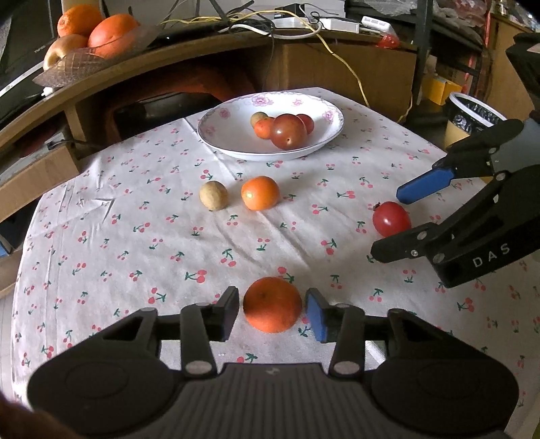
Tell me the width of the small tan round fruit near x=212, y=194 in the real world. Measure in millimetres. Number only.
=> 26
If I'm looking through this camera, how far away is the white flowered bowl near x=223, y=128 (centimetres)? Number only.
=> 31.4
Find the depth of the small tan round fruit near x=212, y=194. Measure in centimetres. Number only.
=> 22.0
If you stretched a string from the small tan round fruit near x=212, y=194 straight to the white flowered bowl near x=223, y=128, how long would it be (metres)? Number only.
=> 0.142
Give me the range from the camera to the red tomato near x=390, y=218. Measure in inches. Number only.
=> 7.0
